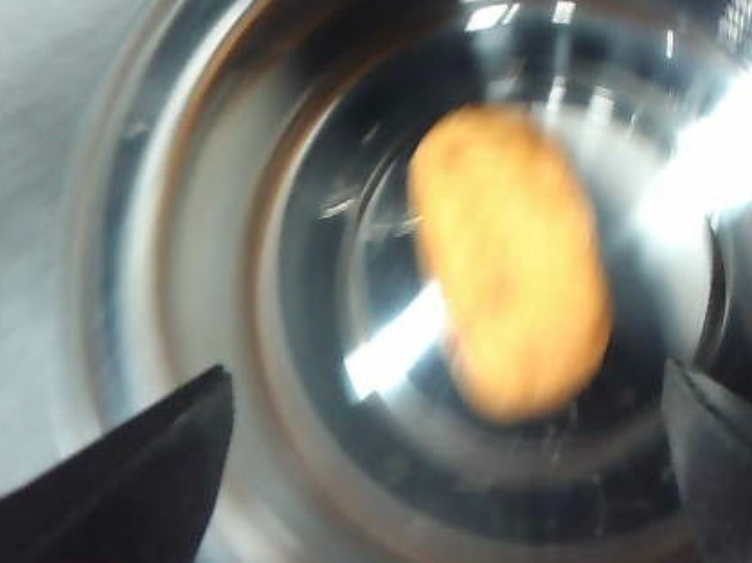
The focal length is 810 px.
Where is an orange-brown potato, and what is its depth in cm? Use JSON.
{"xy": [508, 229], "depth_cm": 23.2}
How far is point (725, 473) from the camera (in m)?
0.103
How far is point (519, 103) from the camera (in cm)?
29.7
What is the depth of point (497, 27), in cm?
28.1
